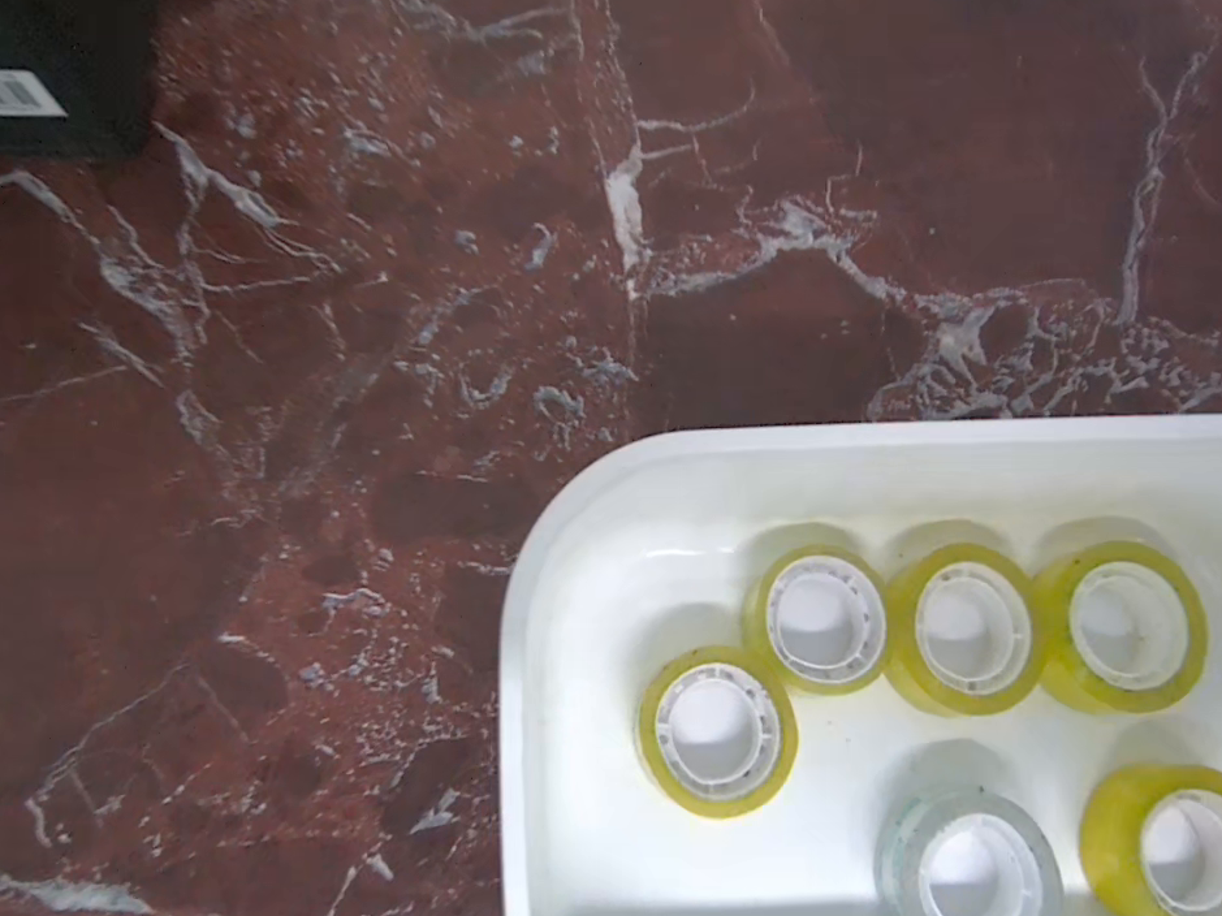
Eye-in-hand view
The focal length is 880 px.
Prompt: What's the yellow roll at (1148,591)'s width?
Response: 1.9 inches

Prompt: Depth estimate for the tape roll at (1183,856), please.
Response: 10.5 inches

